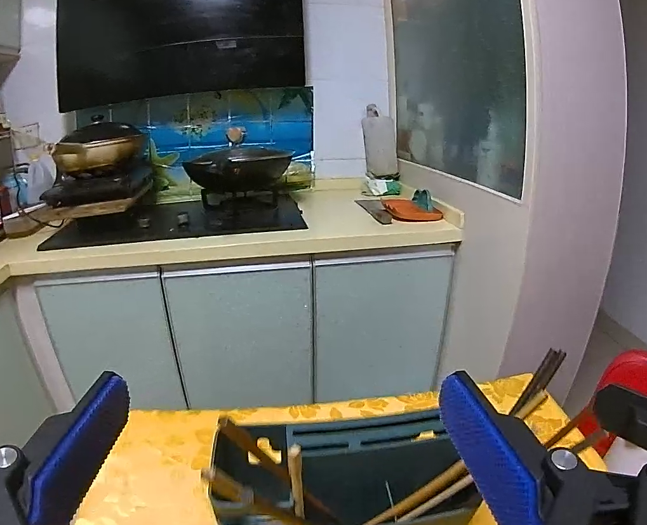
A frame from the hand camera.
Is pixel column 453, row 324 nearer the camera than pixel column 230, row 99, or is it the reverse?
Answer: pixel column 453, row 324
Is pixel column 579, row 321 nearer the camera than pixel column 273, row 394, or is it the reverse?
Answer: pixel column 579, row 321
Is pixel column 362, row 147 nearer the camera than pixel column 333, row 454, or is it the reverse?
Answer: pixel column 333, row 454
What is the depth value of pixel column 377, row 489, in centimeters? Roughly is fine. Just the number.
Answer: 28
